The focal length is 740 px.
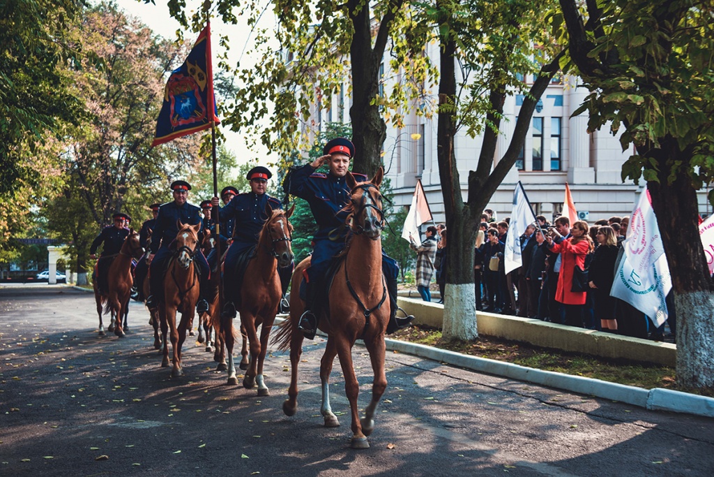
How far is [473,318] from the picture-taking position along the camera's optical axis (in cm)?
1334

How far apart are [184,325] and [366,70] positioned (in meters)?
5.48

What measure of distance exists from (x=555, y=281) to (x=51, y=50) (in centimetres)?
1113

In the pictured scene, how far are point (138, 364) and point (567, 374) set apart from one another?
671 cm

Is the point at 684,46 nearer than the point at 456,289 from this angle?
Yes

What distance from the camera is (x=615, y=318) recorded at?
513 inches

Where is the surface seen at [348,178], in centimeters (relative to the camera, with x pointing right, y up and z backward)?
(-8, 55, -680)

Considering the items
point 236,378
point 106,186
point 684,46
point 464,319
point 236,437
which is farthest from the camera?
point 106,186

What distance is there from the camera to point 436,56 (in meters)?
38.4

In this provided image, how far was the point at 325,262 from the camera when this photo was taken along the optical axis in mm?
7332

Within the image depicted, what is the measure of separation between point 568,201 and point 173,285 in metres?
11.6

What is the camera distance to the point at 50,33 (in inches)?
650

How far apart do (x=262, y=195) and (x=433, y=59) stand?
29.6m

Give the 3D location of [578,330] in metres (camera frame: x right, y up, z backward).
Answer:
(3.40, -1.41, -11.38)

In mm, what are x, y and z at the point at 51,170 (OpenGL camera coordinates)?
(-13181, 2916, -31969)

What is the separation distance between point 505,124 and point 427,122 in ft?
14.1

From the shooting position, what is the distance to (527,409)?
8.39 metres

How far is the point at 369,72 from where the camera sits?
1317 cm

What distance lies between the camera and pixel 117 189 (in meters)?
43.2

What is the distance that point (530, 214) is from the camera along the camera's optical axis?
16875 millimetres

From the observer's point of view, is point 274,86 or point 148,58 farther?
point 148,58

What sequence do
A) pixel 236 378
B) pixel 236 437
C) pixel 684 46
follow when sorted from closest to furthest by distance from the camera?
pixel 236 437 → pixel 684 46 → pixel 236 378

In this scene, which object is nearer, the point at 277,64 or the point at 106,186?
the point at 277,64
